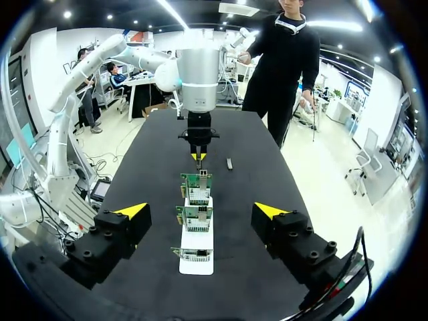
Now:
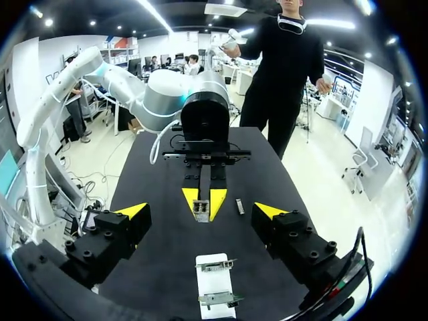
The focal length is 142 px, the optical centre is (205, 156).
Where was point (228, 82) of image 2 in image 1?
[241, 80]
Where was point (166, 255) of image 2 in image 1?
[162, 194]
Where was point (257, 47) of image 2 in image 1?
[259, 44]
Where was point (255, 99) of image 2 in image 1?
[255, 91]
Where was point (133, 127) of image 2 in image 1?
[146, 114]
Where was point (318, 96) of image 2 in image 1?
[326, 97]
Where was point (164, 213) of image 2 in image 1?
[166, 163]
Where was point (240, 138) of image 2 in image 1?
[238, 118]
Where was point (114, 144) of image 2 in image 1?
[127, 129]
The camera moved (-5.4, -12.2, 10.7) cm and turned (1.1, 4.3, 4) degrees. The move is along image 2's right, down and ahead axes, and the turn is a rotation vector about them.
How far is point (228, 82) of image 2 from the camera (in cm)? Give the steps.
Same point in image 1: (241, 80)
Lens distortion: too large to triangulate
Depth by eye ~ 460.0 cm
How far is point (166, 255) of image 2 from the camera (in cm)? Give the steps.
Same point in image 1: (162, 194)
Lens distortion: too large to triangulate
Depth by eye ~ 29.0 cm
